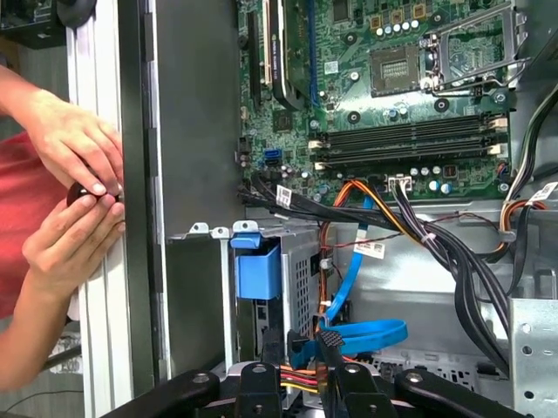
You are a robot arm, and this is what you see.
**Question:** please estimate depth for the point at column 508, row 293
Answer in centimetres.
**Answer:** 22 cm

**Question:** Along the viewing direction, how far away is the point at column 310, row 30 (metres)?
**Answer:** 0.33 m

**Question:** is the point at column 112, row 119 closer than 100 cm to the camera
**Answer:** Yes

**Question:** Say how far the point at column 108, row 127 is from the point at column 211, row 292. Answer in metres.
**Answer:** 0.28 m

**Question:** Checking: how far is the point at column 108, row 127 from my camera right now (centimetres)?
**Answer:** 45 cm

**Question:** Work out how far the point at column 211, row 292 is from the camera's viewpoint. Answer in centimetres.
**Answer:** 31 cm

